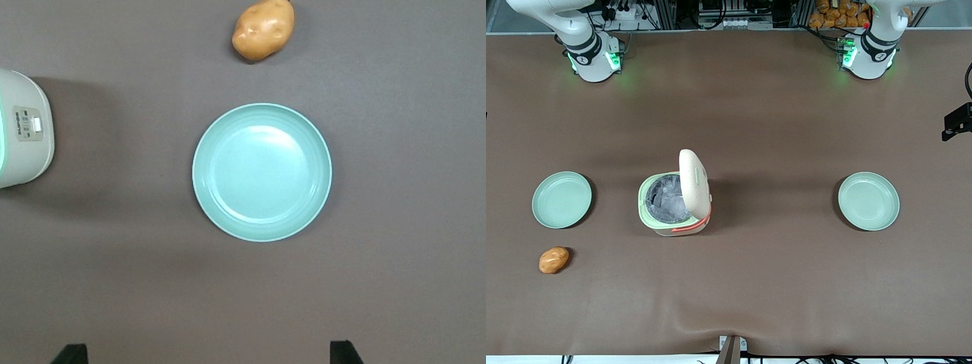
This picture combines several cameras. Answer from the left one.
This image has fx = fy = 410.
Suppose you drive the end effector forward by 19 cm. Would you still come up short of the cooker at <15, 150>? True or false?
True
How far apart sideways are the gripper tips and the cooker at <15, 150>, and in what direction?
Left 25.8 cm
